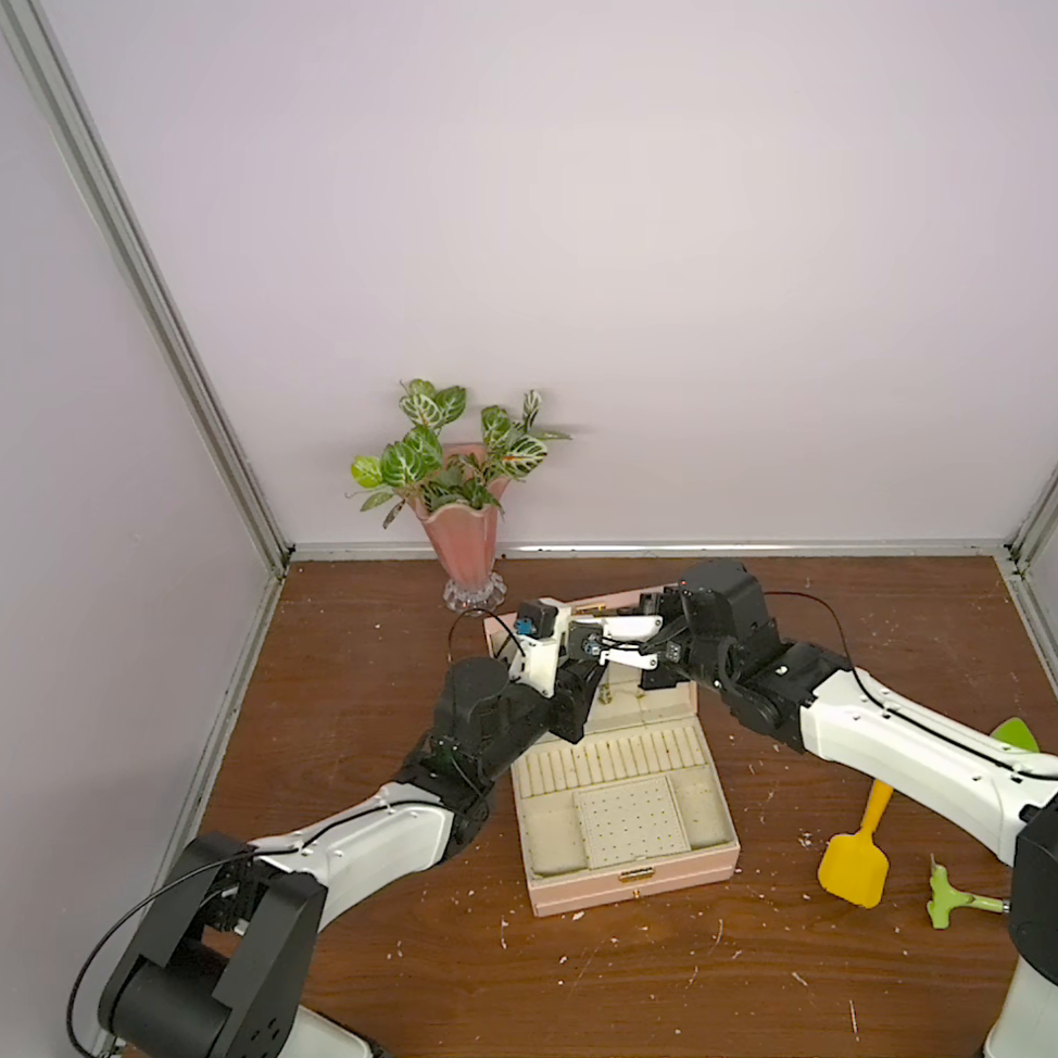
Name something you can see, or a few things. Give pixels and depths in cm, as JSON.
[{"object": "potted plant pink vase", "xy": [456, 490], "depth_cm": 103.4}]
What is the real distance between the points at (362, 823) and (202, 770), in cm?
61.0
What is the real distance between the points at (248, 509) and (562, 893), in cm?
74.6
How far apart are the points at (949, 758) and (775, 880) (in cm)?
42.5
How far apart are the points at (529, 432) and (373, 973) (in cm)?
64.3
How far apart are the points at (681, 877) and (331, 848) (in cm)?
44.9
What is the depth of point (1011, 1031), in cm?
61.3
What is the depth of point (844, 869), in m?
0.895
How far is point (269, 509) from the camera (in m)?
1.223
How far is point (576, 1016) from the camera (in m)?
0.814
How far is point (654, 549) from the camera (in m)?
1.281
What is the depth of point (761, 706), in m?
0.628
